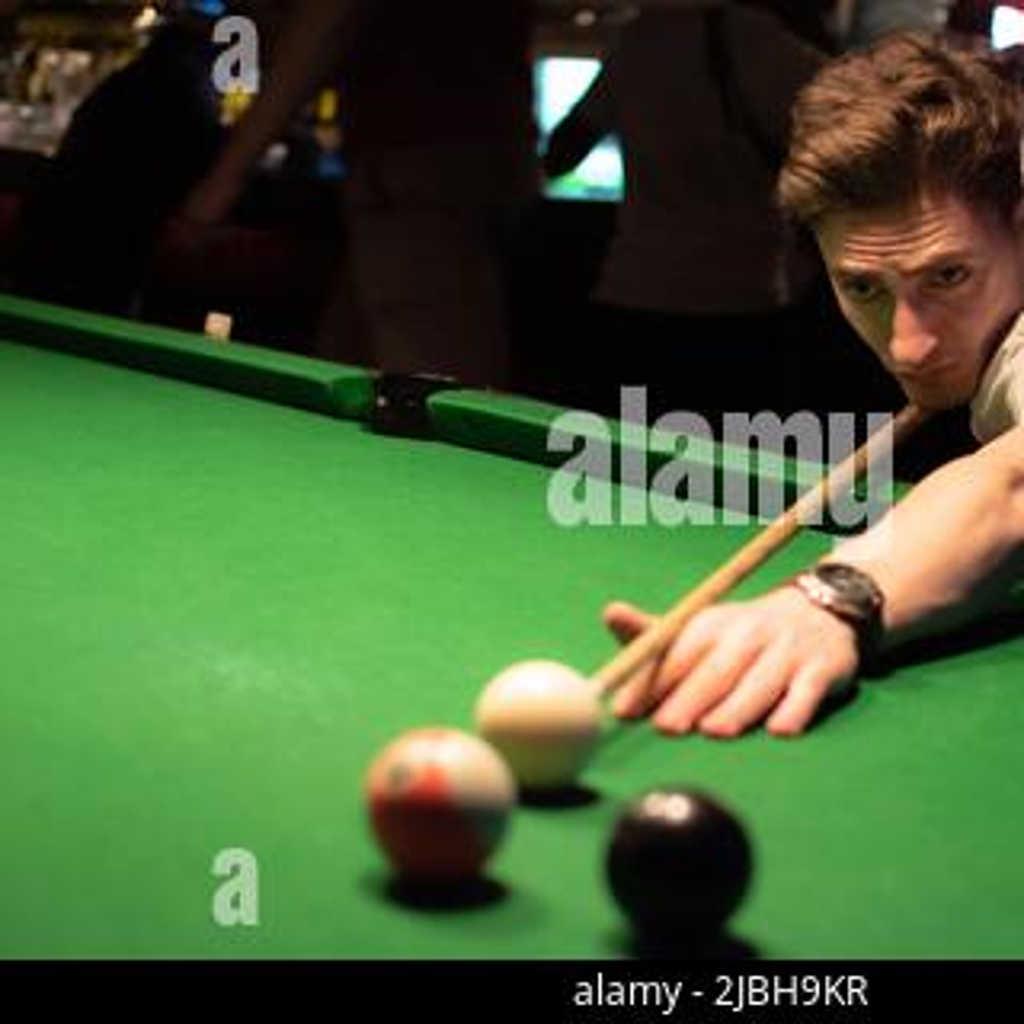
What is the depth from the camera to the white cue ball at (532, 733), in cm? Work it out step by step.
Edge pixels: (473, 722), (605, 722)
Actual span across the view ~ 5.8 cm
Apparent span = 605 - 473 = 132 px
Focal length ~ 3350 px
Depth = focal length * actual span / apparent span = 3350 * 5.8 / 132 = 147.2 cm
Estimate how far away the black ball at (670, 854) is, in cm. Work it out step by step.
Edge pixels: (678, 785), (678, 942)
Actual span across the view ~ 6.2 cm
Apparent span = 942 - 785 = 157 px
Depth = focal length * actual span / apparent span = 3350 * 6.2 / 157 = 132.3 cm
